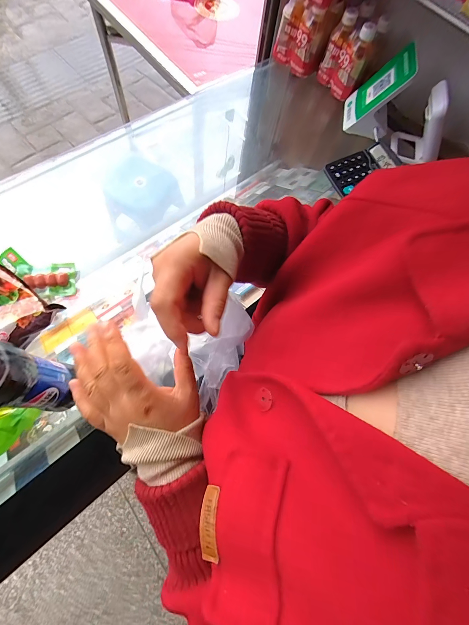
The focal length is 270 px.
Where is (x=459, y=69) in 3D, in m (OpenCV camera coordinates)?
(0.433, -0.468, 0.529)

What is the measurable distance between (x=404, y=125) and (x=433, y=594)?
3.046 ft

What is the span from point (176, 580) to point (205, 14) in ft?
5.276

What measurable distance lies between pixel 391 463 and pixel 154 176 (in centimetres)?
131.3

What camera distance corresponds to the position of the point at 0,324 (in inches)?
14.95

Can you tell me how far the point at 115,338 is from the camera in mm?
234

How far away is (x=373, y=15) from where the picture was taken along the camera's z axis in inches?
26.32

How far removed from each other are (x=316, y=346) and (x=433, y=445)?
101mm

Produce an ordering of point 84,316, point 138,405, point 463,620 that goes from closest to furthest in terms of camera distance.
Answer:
point 463,620 < point 138,405 < point 84,316

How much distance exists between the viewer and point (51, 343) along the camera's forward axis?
2.199 feet

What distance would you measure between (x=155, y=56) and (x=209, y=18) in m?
0.355

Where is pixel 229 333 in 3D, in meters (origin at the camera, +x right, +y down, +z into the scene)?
(-0.006, 0.026, 0.330)

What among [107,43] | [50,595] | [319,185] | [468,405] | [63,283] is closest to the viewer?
[468,405]

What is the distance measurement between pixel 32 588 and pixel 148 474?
4.412 feet

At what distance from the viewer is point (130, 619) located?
3.297 feet

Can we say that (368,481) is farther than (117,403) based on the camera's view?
No

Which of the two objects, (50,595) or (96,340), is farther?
(50,595)

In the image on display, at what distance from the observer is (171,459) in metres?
0.239

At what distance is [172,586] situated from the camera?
0.791 ft

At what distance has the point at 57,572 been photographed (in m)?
1.037

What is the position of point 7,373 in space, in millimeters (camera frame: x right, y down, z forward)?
(-207, 56, 250)

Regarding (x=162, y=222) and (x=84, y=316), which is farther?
(x=162, y=222)

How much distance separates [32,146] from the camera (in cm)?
179.9
